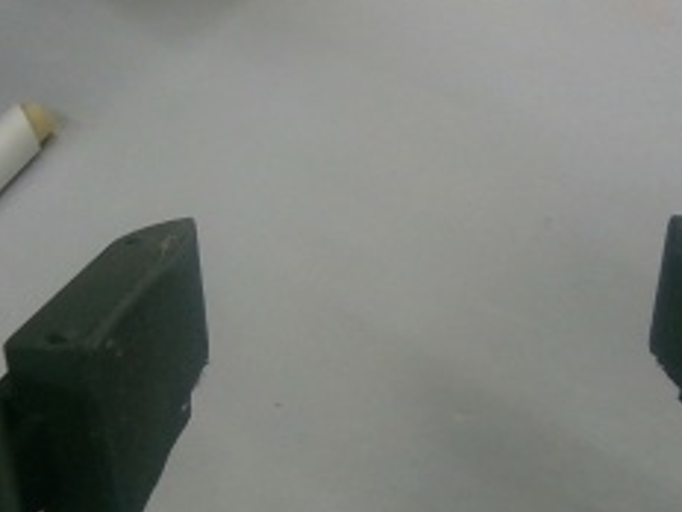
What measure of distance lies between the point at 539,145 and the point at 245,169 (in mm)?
83

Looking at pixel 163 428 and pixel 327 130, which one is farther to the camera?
pixel 327 130

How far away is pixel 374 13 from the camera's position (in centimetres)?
21.0

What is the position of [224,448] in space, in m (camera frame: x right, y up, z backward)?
(-0.025, -0.042, -0.142)

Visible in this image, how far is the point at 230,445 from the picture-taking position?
0.142 meters

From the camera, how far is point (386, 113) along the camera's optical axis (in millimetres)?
188

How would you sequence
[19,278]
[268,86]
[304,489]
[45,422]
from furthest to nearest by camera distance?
[268,86]
[19,278]
[304,489]
[45,422]

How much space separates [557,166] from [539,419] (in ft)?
0.237

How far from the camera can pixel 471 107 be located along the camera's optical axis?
0.187 m

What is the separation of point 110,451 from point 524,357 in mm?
102

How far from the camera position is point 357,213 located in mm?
171

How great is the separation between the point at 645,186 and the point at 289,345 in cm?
10.4

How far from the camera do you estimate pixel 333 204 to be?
17.3 cm

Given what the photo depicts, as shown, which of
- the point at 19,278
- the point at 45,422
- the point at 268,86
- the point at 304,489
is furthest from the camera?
the point at 268,86

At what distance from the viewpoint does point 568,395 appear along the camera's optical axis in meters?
0.141

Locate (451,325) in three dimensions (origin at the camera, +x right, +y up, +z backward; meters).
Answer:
(0.027, -0.017, -0.152)

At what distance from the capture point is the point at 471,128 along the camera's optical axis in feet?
0.600

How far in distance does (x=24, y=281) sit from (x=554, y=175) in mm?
142

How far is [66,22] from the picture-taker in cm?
21.7

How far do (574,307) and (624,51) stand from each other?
94 millimetres

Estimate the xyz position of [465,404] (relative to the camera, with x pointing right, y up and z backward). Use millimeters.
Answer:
(28, -33, -142)

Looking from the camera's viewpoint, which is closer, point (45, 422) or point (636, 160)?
point (45, 422)

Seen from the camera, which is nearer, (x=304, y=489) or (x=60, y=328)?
(x=60, y=328)
